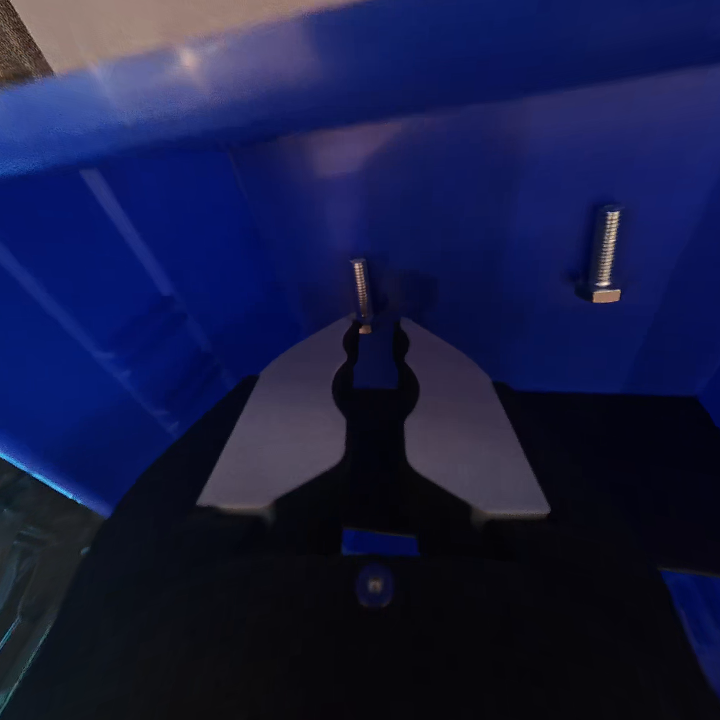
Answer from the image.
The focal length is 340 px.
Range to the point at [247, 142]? Looks like 11.6cm.
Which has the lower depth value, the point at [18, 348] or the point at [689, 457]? The nearer one is the point at [18, 348].
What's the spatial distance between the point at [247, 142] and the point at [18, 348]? My estimate is 8.8cm.
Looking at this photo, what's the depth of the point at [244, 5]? The depth is 9.3cm.
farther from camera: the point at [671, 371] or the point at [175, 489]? The point at [671, 371] sits farther back.
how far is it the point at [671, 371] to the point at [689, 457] ~3.6cm
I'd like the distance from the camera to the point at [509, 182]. It's roughly 10.6cm from the lens.
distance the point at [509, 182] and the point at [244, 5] ~9.0cm
